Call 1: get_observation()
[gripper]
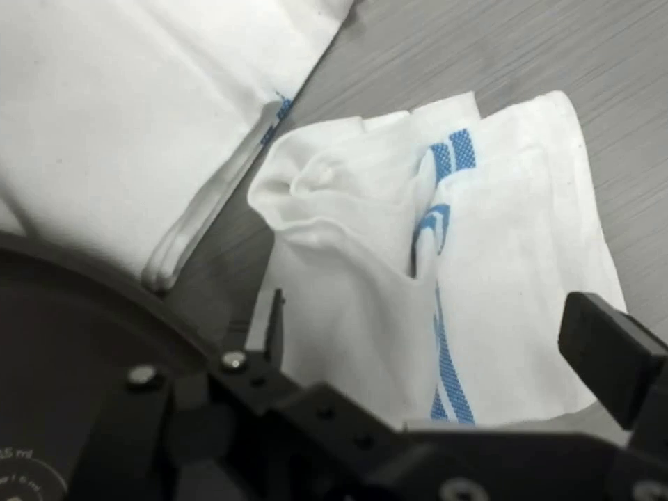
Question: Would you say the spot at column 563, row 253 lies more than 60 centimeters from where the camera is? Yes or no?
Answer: No

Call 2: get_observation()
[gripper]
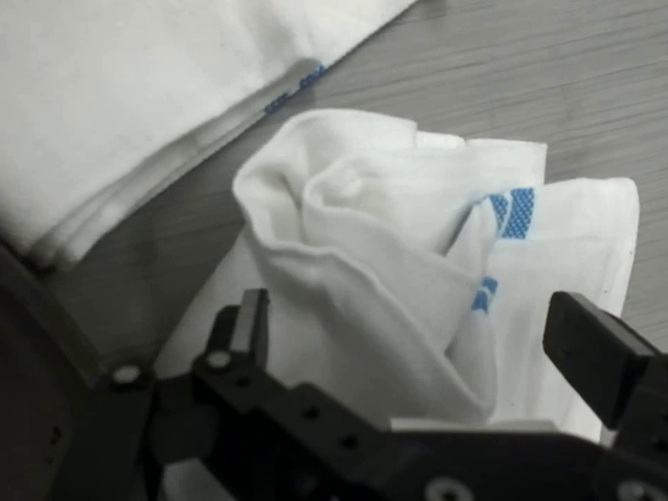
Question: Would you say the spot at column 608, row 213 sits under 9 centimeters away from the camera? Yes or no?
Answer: No

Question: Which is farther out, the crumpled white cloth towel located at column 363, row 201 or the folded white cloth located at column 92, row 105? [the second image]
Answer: The crumpled white cloth towel

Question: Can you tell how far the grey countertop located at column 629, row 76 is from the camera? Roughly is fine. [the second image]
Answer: 20 centimeters

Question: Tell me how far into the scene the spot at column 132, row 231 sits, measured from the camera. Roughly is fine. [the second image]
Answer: 17 centimeters

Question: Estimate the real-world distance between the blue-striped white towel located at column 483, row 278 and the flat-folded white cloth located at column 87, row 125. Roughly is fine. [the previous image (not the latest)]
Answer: 19 centimeters

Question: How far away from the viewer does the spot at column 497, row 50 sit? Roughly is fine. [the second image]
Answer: 18 centimeters

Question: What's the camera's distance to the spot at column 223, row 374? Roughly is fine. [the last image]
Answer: 11 centimeters

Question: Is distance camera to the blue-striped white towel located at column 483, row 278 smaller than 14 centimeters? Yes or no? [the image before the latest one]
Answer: No

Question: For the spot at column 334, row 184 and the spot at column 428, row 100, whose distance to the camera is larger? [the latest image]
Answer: The spot at column 428, row 100

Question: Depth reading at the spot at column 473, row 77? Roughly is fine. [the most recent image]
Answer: 18 centimeters

